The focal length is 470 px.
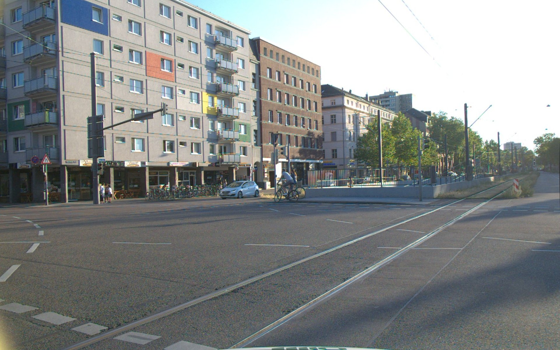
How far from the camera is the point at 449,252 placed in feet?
29.4

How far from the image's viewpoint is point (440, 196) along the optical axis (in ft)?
89.4

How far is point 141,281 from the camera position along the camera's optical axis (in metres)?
7.06

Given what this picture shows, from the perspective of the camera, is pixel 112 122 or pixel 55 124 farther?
pixel 112 122

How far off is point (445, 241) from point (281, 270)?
4351 mm

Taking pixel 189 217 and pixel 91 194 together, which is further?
pixel 91 194

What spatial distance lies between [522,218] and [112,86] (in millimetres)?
39326

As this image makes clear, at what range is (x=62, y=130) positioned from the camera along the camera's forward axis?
3991 cm

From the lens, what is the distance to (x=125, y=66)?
4606 centimetres

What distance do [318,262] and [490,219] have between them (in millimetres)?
8303

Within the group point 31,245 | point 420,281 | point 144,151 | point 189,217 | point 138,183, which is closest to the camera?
point 420,281

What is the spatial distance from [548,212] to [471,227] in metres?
5.51

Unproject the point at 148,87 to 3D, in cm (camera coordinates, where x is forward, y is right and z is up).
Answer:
(4861, -1405, 837)

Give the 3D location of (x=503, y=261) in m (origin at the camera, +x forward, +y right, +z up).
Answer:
(7.82, 3.63, -1.41)

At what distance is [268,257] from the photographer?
8.88 m

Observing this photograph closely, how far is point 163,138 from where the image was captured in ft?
165

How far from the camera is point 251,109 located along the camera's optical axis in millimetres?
65874

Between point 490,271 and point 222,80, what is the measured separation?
186 ft

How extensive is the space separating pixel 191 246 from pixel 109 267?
7.99 feet

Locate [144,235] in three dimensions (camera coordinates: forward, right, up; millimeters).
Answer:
(12308, -3663, -1585)

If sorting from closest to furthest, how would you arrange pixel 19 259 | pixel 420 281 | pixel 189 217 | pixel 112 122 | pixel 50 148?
pixel 420 281, pixel 19 259, pixel 189 217, pixel 50 148, pixel 112 122

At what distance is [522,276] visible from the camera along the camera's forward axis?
21.9ft

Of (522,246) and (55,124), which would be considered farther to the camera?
(55,124)
